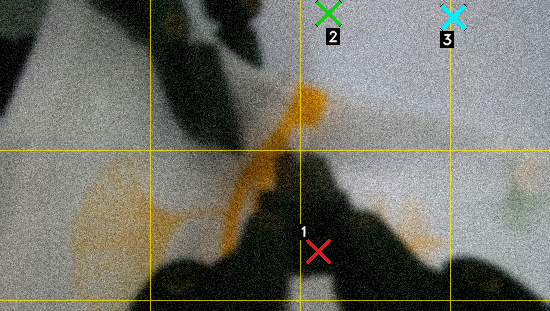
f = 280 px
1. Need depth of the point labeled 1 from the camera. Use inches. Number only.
2.8
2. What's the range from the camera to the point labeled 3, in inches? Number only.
8.9
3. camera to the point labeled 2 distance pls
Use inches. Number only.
6.9
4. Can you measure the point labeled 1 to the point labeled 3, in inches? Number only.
9.7
